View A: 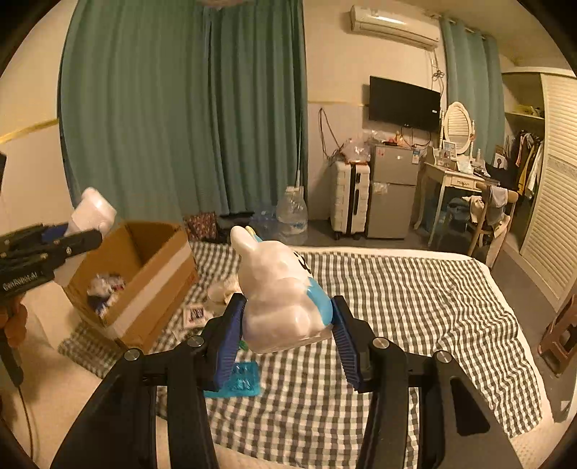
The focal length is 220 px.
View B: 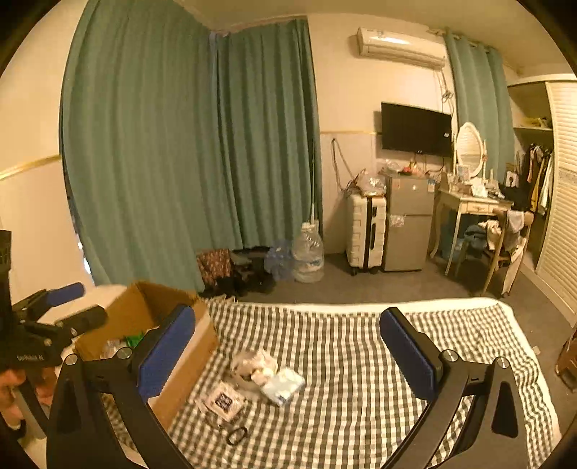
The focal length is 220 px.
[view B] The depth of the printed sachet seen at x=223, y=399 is 12.4 inches.
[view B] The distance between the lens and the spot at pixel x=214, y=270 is 66.4 inches.
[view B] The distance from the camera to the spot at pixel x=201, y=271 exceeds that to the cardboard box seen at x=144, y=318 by 46.4 inches.
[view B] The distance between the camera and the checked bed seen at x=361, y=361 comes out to 14.9 inches.
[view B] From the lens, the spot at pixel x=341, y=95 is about 61.6 inches away.
